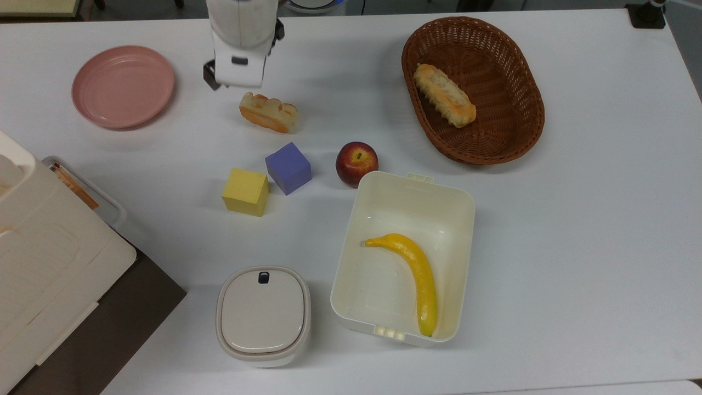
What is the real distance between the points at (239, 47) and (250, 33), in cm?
4.7
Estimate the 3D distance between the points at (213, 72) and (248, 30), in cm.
17.9
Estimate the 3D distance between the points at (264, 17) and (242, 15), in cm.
3.0
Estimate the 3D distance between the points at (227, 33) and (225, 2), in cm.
8.9
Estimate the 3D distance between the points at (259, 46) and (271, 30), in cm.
2.8
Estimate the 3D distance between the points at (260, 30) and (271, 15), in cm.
2.7
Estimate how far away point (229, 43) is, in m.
0.64
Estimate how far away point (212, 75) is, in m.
0.76
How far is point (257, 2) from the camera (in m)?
0.54
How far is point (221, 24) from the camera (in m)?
0.59
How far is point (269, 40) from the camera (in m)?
0.66
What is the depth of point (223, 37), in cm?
63.5
